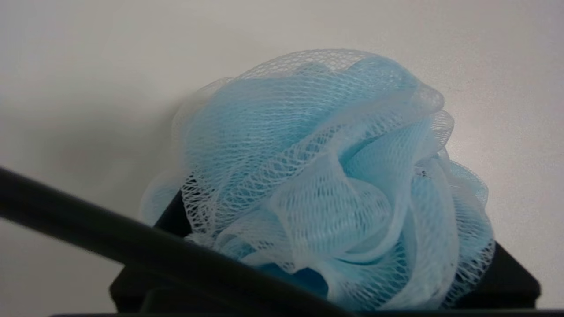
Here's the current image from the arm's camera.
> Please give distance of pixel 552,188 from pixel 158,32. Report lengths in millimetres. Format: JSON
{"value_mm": 238}
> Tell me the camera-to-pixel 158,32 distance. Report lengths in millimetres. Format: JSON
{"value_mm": 156}
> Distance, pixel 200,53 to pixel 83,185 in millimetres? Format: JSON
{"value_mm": 98}
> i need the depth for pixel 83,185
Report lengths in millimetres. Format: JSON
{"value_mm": 156}
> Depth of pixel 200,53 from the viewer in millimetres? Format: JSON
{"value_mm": 156}
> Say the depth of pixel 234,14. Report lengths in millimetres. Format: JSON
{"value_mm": 156}
